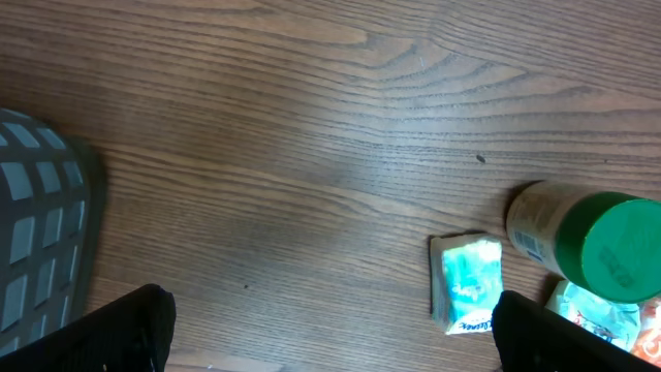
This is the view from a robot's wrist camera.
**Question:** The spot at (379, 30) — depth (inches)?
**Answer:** 10.0 inches

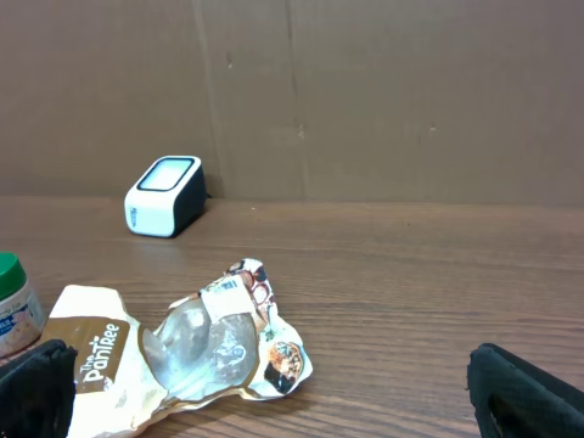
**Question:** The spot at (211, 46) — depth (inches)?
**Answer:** 23.1 inches

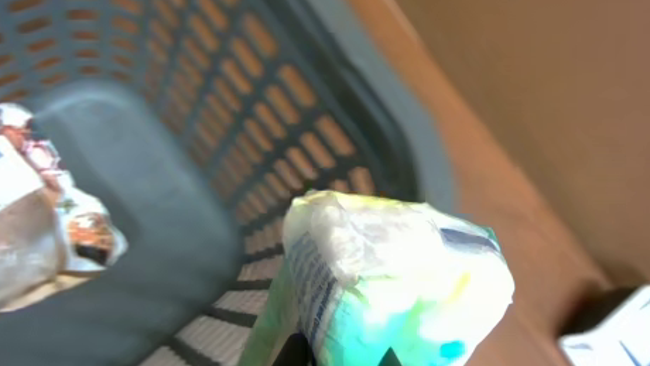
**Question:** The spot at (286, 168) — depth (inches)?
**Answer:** 12.2 inches

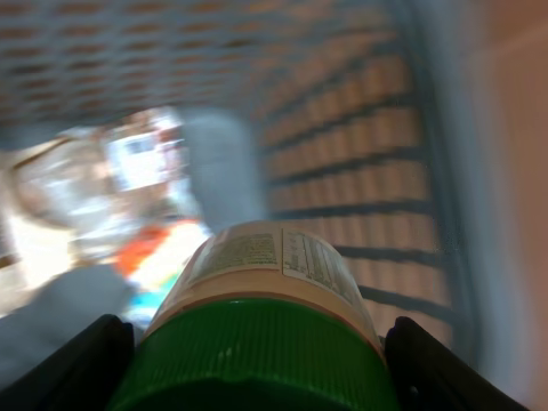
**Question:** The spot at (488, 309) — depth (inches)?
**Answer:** 8.5 inches

